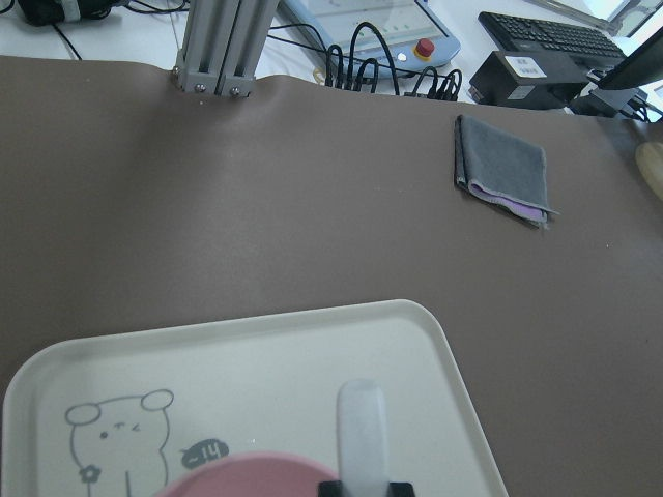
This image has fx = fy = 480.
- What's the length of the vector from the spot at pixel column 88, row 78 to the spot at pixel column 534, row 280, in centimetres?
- Approximately 46.4 cm
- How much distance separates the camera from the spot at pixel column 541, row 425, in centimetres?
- Approximately 41.0 cm
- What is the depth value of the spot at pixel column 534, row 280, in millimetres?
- Approximately 503 mm
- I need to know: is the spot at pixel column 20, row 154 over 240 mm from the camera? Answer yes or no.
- Yes
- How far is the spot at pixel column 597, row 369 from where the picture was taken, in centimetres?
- Approximately 47.2 cm
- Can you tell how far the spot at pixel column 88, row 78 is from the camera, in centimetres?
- Approximately 41.0 cm
